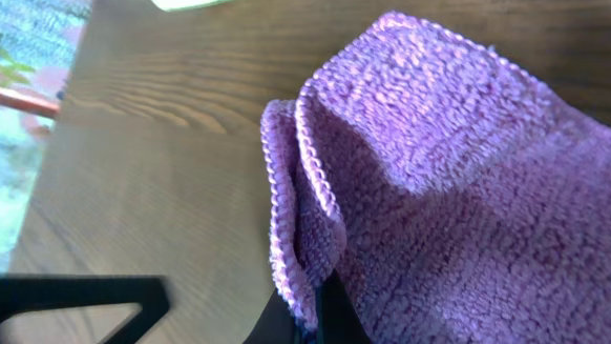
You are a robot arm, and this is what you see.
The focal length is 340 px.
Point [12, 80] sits 867 mm from the camera.
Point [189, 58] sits 360 mm from the camera.
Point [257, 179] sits 257 mm from the camera.
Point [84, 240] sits 433 mm from the camera.
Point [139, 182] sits 372 mm from the camera.
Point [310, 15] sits 258 mm from the camera.
